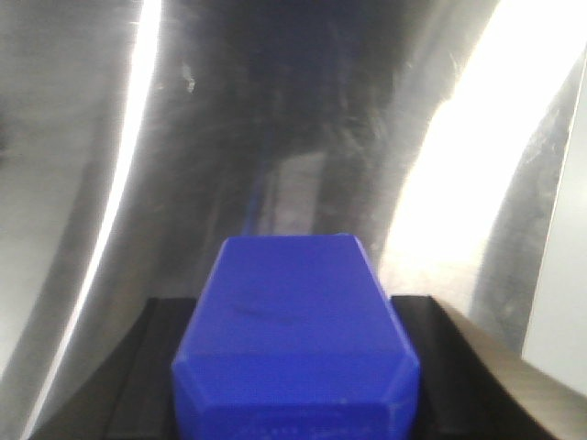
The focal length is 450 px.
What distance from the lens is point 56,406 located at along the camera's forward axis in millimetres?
234

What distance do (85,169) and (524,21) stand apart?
0.27 m

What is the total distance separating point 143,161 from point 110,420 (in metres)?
0.19

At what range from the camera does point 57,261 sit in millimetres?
234

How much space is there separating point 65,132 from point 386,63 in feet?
0.59

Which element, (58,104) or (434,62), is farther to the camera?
(434,62)

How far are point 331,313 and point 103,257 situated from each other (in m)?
0.18

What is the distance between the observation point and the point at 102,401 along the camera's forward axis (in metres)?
0.07

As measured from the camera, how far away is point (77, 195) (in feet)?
0.78

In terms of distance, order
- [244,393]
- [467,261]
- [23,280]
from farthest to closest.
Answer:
[467,261]
[23,280]
[244,393]

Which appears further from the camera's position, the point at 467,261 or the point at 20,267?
the point at 467,261

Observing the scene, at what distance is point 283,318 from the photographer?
0.08m

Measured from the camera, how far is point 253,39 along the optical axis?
0.25 meters

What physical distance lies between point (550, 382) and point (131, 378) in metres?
0.07

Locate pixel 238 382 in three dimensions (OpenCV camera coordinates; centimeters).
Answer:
(-0.9, 2.8, 7.1)

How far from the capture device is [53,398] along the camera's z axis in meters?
0.23

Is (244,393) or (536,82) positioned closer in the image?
(244,393)

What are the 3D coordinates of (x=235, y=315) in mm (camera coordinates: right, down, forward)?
(-11, 21, 86)

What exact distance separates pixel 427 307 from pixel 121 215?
0.18 metres

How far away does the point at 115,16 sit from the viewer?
9.67 inches

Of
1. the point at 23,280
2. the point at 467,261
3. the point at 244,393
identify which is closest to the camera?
the point at 244,393

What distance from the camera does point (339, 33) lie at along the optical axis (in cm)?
25.9

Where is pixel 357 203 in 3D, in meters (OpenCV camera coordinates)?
(0.035, -0.001, 0.253)
